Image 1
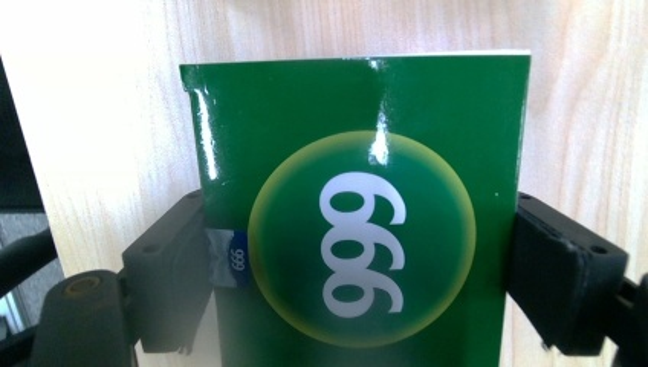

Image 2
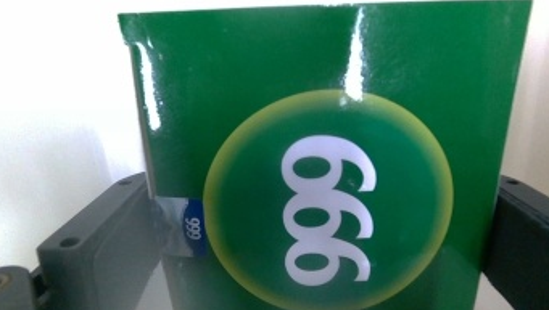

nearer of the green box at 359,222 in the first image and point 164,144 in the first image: The green box at 359,222 in the first image.
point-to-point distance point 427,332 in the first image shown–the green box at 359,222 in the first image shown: 34 mm.
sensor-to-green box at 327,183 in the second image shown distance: 70 mm.
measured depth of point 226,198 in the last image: 72 mm.
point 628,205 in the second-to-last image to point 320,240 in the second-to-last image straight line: 164 mm.
